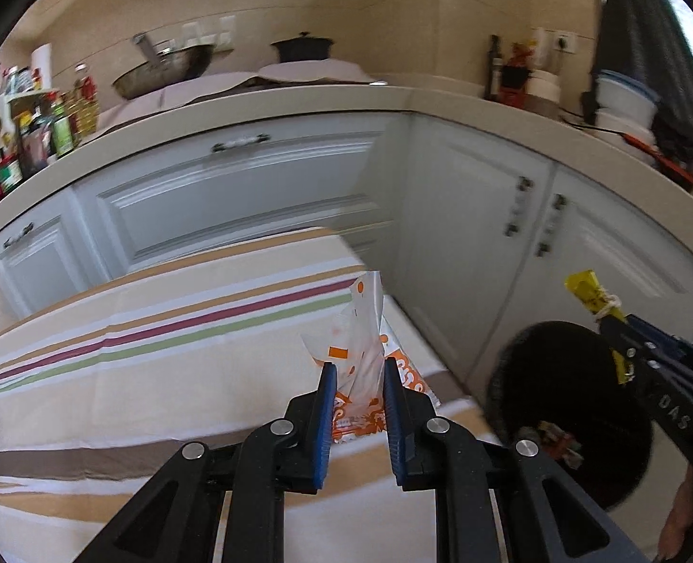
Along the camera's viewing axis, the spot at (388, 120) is 62.1 centimetres out.
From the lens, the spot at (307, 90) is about 49.9 centimetres away.
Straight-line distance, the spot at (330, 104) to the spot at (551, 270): 54.0 centimetres.
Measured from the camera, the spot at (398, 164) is 71.1 centimetres away.
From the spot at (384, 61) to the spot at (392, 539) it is 115.5 centimetres.
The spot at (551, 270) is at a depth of 42.3 centimetres.
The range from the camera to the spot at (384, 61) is 80.9 centimetres.
